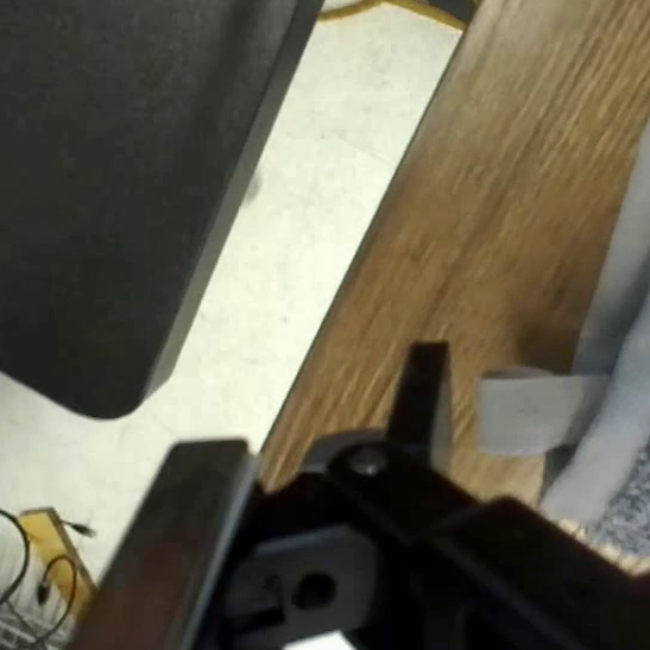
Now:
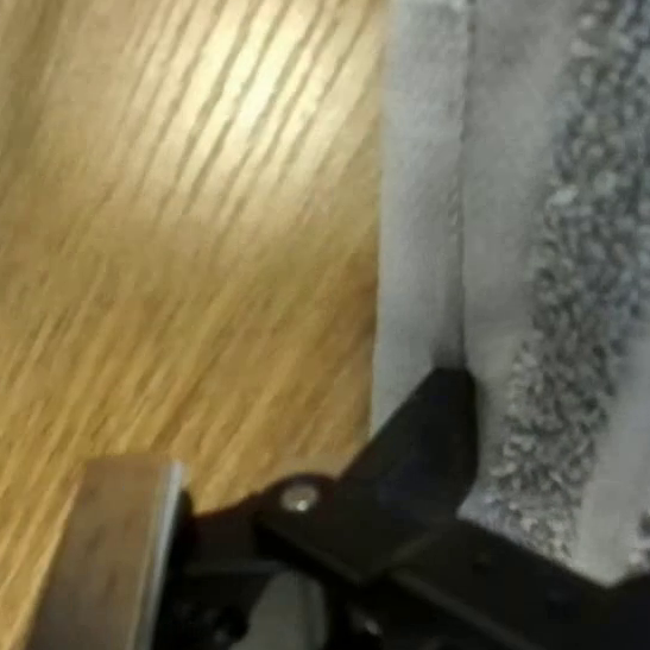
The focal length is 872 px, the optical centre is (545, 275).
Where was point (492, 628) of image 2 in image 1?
on the gripper
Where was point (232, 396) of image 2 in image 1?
out of view
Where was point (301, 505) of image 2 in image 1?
on the gripper
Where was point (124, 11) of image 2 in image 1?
out of view
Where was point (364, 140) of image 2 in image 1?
out of view
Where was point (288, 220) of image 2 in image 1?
out of view
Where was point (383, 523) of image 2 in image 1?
on the gripper
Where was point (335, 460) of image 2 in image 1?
on the gripper
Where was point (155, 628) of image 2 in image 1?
on the gripper
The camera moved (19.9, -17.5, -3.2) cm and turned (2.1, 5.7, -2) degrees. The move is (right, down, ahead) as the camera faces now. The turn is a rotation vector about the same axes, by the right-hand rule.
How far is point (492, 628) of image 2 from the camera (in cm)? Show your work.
In image 1: it moves with the camera, so can't triangulate
Depth ≈ 8.3 cm
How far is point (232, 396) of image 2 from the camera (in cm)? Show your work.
In image 1: out of view, so can't triangulate
Depth ≈ 16.9 cm
